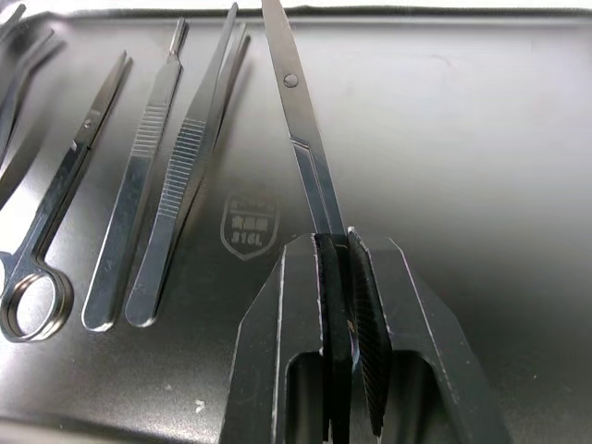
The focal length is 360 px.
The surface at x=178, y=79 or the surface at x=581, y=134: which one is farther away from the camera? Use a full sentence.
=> In terms of distance to the camera, between the surface at x=178, y=79 and the surface at x=581, y=134 the larger belongs to the surface at x=178, y=79.
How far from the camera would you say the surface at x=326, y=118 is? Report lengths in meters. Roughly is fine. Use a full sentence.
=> The surface at x=326, y=118 has a depth from the camera of 0.13 metres.
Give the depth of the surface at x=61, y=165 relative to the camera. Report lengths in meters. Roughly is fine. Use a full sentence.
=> Along the camera's viewing axis, the surface at x=61, y=165 is 0.14 metres out.
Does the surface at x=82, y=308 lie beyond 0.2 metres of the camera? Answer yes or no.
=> No
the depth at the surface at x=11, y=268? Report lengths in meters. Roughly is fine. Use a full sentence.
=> The range from the camera to the surface at x=11, y=268 is 0.12 metres.
